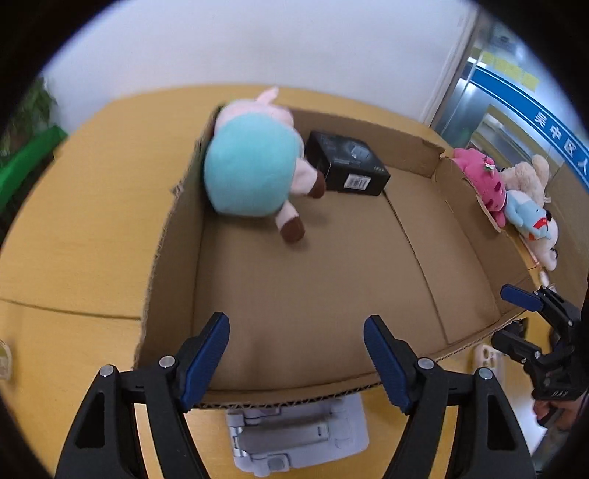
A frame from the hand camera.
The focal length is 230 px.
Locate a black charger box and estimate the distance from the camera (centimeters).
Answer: (350, 170), 27.7 cm
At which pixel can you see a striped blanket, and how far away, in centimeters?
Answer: I can't tell, because I don't see any striped blanket.
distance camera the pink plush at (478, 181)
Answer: That's 37.6 cm.
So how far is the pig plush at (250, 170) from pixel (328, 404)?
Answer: They're about 20.1 cm apart.
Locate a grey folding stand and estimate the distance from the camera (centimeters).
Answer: (298, 431), 12.3 cm
